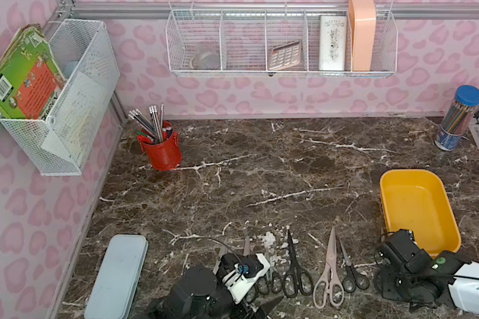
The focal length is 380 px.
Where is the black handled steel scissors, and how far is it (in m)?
(248, 256), 0.775 m
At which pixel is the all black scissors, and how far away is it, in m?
(297, 279), 0.892 m
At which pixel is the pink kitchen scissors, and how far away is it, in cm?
(329, 285), 87.4 cm
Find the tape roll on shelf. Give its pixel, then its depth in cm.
(209, 60), 97.5 cm
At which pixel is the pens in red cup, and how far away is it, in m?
(155, 129), 1.068 m
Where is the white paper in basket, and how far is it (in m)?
(78, 102), 0.866 m
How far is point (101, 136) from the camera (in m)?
1.17
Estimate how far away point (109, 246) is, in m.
0.93
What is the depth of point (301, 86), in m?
1.19
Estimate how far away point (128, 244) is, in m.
0.94
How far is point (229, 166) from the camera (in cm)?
111.2
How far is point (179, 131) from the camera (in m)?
1.21
